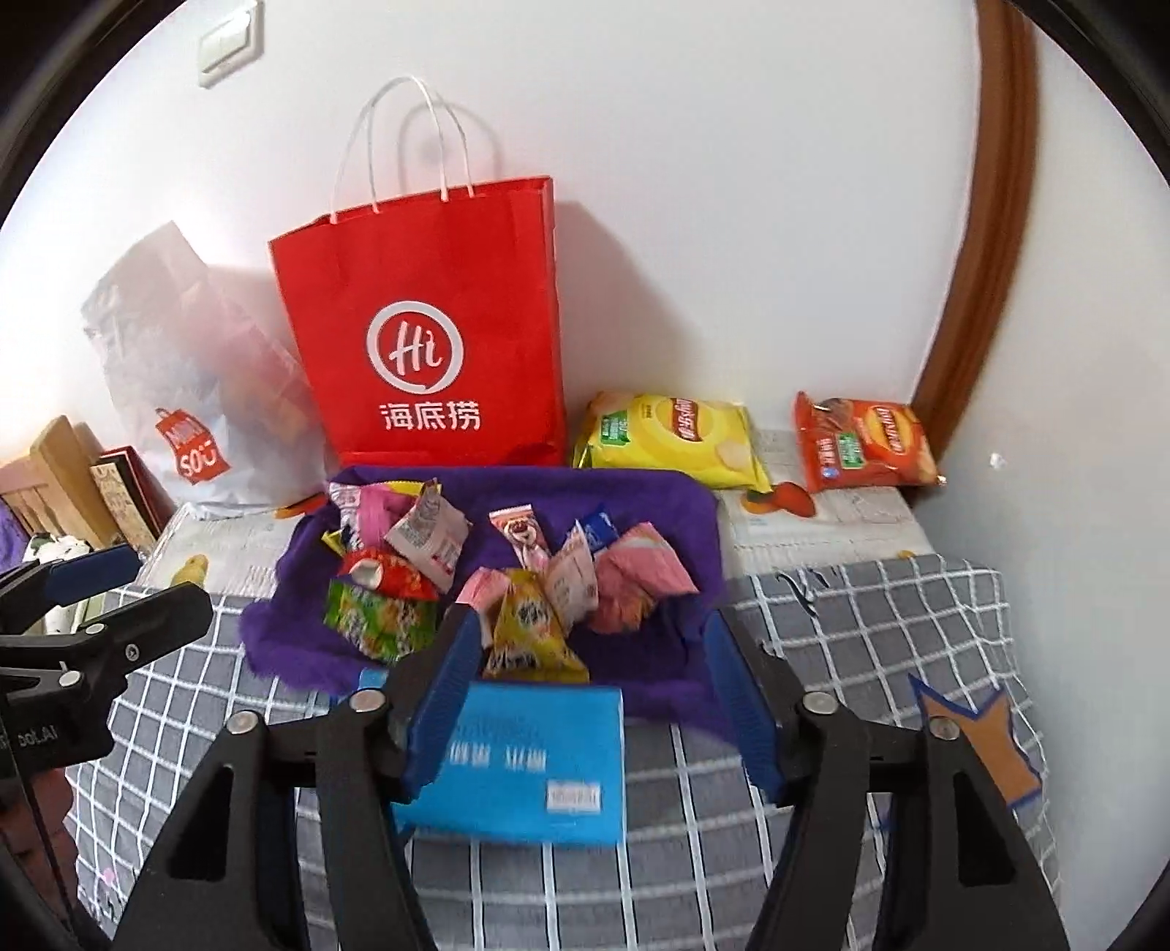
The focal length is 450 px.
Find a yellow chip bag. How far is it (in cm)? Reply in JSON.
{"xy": [704, 440], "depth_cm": 42.6}
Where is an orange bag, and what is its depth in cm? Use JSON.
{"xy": [855, 444], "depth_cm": 42.7}
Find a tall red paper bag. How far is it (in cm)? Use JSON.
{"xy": [420, 305], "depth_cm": 29.8}
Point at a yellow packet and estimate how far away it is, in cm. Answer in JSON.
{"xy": [530, 648], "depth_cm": 26.2}
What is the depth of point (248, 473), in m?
0.35
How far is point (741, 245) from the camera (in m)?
0.37
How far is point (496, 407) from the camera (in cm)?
36.1
